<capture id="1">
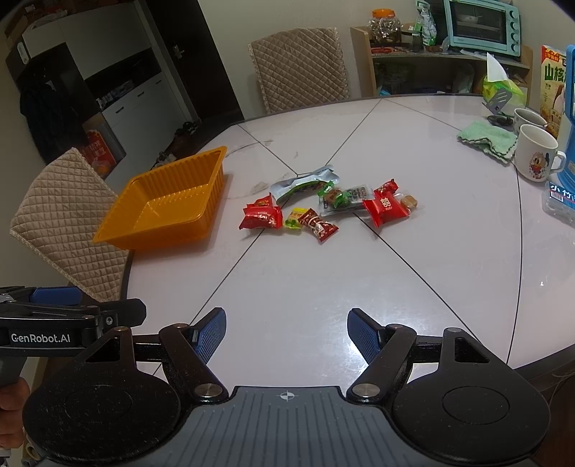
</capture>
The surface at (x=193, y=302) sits fourteen inches from the camera.
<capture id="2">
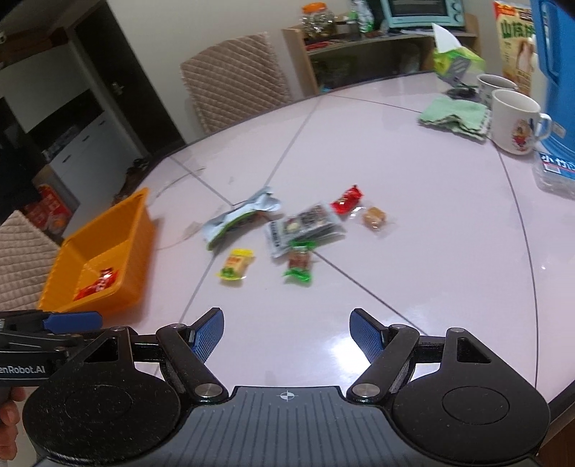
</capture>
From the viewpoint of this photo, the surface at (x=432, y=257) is ten inches away.
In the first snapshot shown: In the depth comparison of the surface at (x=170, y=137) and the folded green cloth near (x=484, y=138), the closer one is the folded green cloth near (x=484, y=138).
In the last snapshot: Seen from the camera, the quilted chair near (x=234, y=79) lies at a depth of forty inches.
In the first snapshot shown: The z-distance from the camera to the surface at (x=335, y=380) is ten inches.
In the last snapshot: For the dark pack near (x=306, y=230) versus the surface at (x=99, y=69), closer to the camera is the dark pack near (x=306, y=230).
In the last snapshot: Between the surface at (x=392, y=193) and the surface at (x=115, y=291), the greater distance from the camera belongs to the surface at (x=392, y=193).
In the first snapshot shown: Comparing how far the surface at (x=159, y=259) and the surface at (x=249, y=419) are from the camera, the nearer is the surface at (x=249, y=419).
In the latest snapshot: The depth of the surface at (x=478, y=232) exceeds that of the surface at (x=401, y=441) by eight inches.
